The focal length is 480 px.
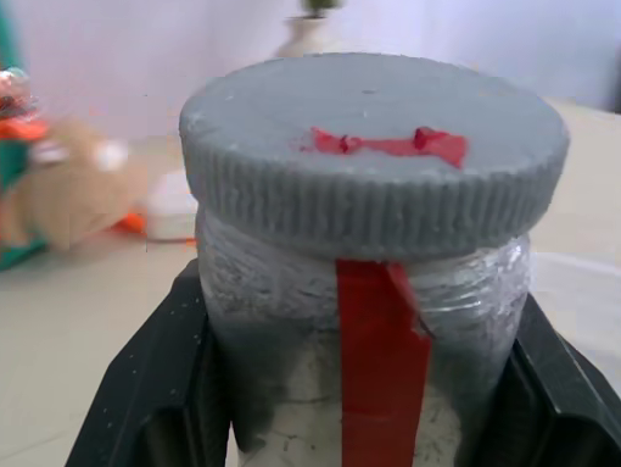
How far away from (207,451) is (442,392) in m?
0.03

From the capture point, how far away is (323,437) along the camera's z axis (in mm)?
63

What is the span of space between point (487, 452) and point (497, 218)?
3.8 centimetres

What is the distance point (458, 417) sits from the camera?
6.3 cm

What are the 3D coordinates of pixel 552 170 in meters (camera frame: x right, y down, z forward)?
(0.028, -0.007, 0.056)

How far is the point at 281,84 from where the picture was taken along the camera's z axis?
0.227 feet

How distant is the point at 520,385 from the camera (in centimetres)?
6.2

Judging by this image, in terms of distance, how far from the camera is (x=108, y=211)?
0.31m

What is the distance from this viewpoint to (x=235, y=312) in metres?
0.06

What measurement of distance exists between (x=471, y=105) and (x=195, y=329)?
0.05 metres

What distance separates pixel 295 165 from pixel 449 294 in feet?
0.08

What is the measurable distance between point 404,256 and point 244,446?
1.78 inches

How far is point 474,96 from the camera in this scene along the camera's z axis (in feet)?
0.22

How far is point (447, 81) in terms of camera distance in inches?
2.84

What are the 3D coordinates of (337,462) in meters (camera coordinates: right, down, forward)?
(0.004, 0.031, 0.065)

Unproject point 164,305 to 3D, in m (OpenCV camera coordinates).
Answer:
(-0.022, 0.011, 0.071)

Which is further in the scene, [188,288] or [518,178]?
[188,288]

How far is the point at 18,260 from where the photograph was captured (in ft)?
1.00

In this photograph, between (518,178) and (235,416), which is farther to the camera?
(235,416)
